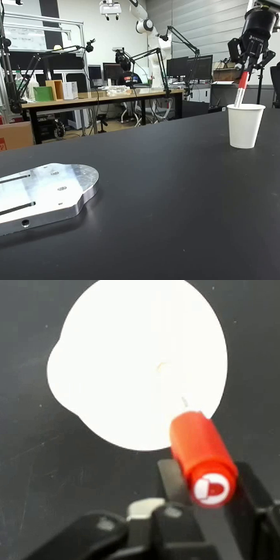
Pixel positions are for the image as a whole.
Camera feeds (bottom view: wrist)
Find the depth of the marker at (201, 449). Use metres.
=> roughly 0.163 metres
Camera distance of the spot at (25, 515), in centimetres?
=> roughly 32.2 centimetres
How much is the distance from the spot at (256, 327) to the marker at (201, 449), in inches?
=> roughly 9.9 inches
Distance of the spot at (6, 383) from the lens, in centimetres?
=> roughly 31.3 centimetres
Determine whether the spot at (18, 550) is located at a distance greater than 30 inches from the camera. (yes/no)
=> no
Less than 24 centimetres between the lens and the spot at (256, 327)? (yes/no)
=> no
